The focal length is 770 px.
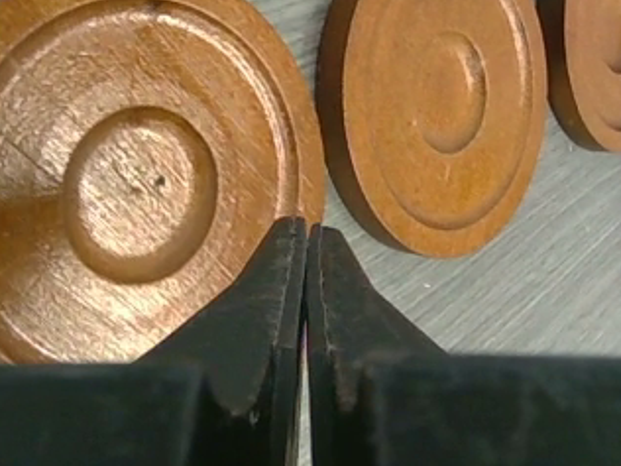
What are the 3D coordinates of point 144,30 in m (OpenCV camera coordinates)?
(-0.038, -0.046, 0.170)

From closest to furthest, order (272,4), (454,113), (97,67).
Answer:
(97,67)
(272,4)
(454,113)

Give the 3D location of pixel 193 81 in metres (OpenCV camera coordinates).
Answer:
(-0.028, -0.036, 0.181)

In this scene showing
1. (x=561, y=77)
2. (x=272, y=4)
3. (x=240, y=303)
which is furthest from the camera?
(x=561, y=77)

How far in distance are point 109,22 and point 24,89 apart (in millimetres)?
24

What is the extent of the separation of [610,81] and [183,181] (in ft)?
0.705

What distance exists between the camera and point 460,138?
0.258 meters

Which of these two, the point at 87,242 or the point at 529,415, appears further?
the point at 87,242

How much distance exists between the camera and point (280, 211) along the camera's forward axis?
0.204 m

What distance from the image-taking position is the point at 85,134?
16.6cm

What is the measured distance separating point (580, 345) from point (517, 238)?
7.6 centimetres

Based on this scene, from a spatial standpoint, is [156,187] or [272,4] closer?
[156,187]

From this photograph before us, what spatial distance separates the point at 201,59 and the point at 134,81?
0.019m

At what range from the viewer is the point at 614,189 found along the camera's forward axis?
1.162 ft

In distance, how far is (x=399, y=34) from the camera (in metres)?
0.230

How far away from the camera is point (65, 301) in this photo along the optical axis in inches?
6.60

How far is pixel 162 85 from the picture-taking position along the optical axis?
0.176 m

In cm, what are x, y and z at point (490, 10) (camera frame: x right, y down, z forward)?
(6.2, -7.6, 25.8)

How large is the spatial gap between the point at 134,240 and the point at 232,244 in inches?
1.06

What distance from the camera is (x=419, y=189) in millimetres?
244

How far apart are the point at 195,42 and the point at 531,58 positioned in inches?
5.73

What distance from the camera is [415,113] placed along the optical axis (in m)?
0.241

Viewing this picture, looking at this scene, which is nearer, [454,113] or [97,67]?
[97,67]
